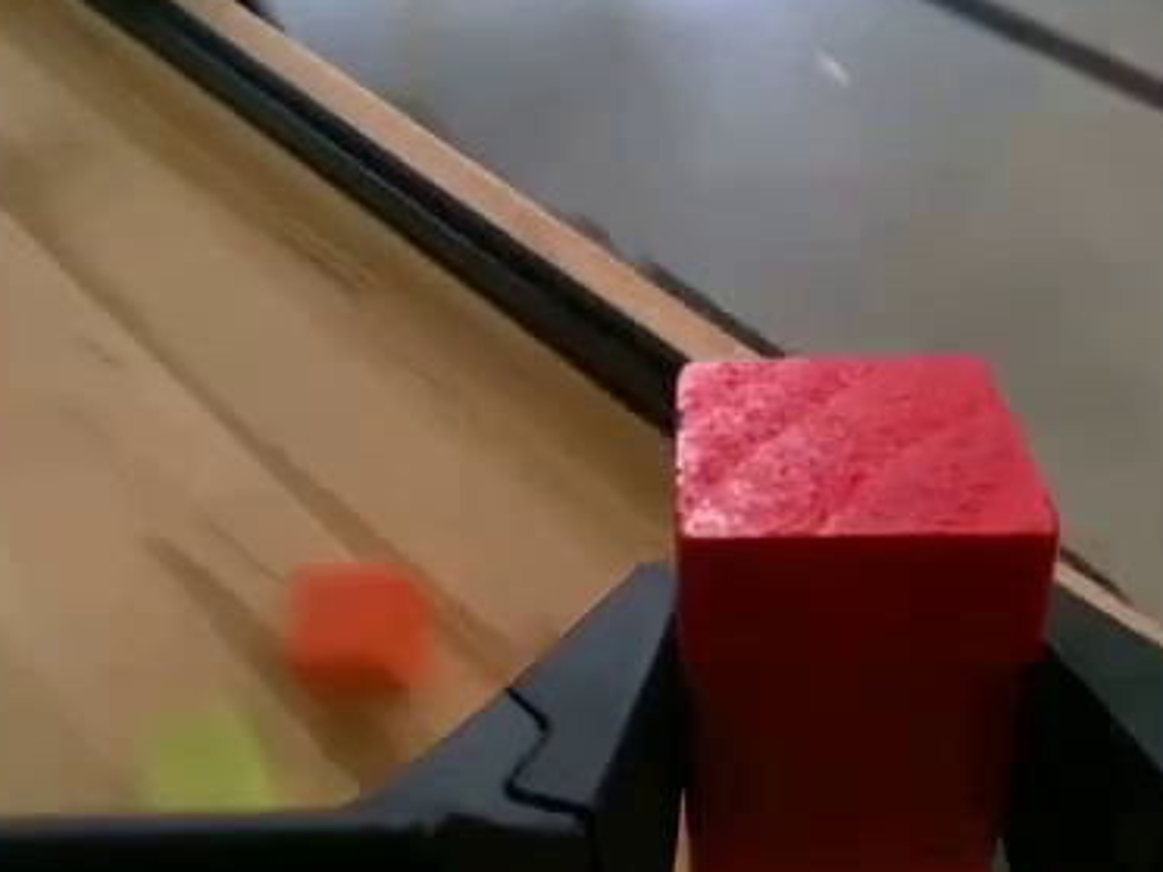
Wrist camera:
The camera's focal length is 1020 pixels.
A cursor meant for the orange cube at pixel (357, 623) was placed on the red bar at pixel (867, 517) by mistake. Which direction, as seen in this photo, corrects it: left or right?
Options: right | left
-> left
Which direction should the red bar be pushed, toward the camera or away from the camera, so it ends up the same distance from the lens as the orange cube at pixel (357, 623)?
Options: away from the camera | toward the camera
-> away from the camera
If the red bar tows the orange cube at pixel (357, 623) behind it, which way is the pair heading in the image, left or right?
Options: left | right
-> right
